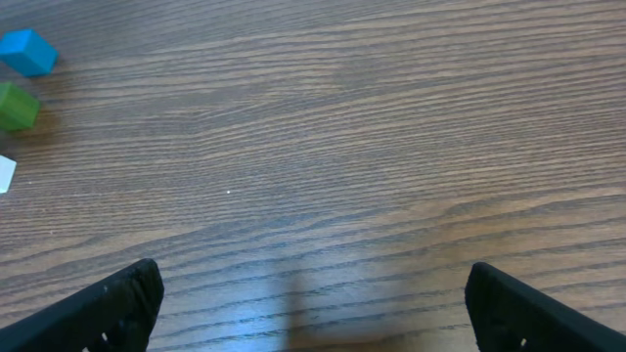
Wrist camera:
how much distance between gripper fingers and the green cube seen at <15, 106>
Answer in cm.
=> The green cube seen at <15, 106> lies roughly 29.2 cm from the fingertips.
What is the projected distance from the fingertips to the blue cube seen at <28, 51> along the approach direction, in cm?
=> The along-axis distance from the fingertips to the blue cube seen at <28, 51> works out to 21.7 cm.
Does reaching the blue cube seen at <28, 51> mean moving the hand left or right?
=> To center on the blue cube seen at <28, 51>, the arm must translate left.
